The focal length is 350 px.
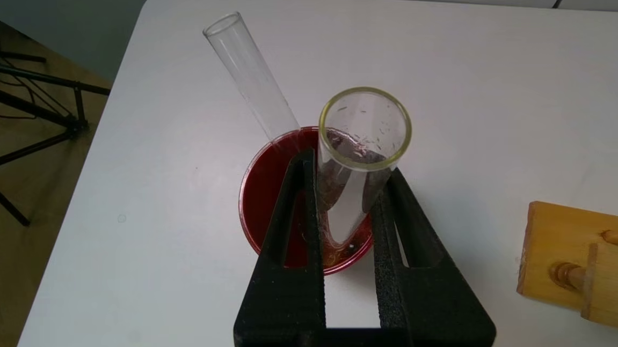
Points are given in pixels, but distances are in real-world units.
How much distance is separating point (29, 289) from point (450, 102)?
1.588m

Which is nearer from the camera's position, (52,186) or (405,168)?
(405,168)

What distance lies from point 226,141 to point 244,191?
5.10 inches

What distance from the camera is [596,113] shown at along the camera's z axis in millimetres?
246

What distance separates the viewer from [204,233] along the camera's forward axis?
298 millimetres

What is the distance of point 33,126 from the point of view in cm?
145.5

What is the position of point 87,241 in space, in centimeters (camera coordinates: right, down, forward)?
(-20.8, 6.4, 32.5)

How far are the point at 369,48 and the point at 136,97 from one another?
235 millimetres

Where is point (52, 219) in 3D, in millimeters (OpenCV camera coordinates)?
(-982, 177, 1320)

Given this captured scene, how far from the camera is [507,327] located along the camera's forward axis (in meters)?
0.230

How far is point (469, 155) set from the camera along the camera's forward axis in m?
0.262

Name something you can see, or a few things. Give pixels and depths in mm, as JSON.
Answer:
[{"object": "dark red cup", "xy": [263, 197], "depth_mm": 216}]

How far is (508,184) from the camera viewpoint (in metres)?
0.250

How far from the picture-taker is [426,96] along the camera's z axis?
280 millimetres

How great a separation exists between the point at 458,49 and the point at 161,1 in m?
0.310

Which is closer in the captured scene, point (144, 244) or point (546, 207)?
point (546, 207)

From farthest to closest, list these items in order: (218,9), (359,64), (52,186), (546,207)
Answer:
(52,186)
(218,9)
(359,64)
(546,207)

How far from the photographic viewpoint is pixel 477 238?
0.811ft
